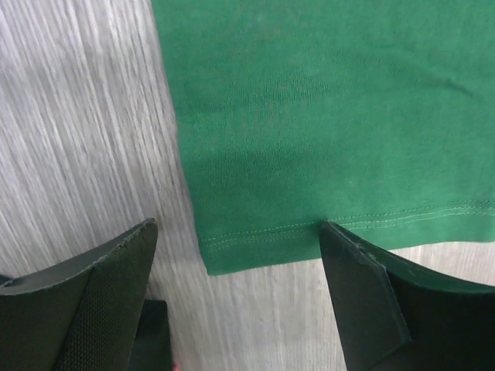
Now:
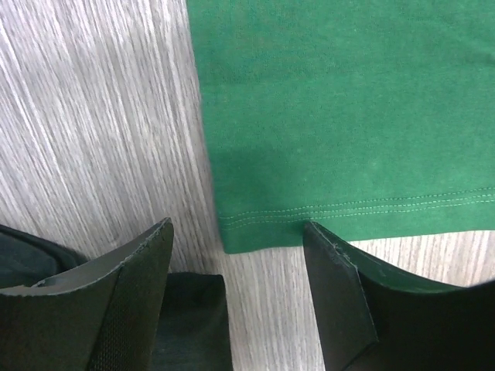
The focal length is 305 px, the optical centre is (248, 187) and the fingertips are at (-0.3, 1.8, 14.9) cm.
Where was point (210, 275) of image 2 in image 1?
[156, 300]
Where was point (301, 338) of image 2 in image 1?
[251, 358]
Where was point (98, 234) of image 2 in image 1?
[39, 261]
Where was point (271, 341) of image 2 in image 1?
[222, 362]
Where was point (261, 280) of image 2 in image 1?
[209, 304]
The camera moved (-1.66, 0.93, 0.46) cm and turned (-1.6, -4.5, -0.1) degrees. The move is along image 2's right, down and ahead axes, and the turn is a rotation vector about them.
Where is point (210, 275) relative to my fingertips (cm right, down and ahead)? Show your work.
Same point in image 1: (156, 300)
Lens distortion: small
Without the rotation = (156, 300) rotated by (1.6, 4.5, 0.1) degrees = (182, 288)
Disparity in x = 182 - 210 = -28 px
Pixels from centre = 182 - 248 = -66 px
Depth = (focal length * move right - pixels from centre * move ahead) / disparity = (305 * (-1.66) - (-66) * 0.46) / (-28) = (-506.3 - (-30.36)) / (-28) = -475.94 / (-28) = 17.0 cm
Right of the camera = (x - centre x) * depth / focal length = (210 - 248) * 17.0 / 305 = -2.1 cm
Down from the camera = (y - centre y) * depth / focal length = (275 - 187) * 17.0 / 305 = 4.9 cm
From the fingertips = (right, down, depth) - fingertips = (-2.1, 4.9, 17.0) - (-0.3, 1.8, 14.9) = (-1.8, 3.1, 2.1) cm
Is that point where the fingertips would close? no
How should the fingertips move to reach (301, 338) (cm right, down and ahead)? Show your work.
Same point in image 1: (251, 358)
Lens distortion: small
Without the rotation = (251, 358) rotated by (1.6, 4.5, 0.1) degrees = (275, 348)
Disparity in x = 275 - 301 = -26 px
Pixels from centre = 275 - 248 = 27 px
Depth = (focal length * move right - pixels from centre * move ahead) / disparity = (305 * (-1.66) - 27 * 0.46) / (-26) = (-506.3 - 12.42) / (-26) = -518.72 / (-26) = 20.0 cm
Right of the camera: about 3.5 cm
Down from the camera: about 10.1 cm
From the fingertips = (right, down, depth) - fingertips = (3.5, 10.1, 20.0) - (-0.3, 1.8, 14.9) = (3.8, 8.3, 5.1) cm
Is that point where the fingertips would close? no
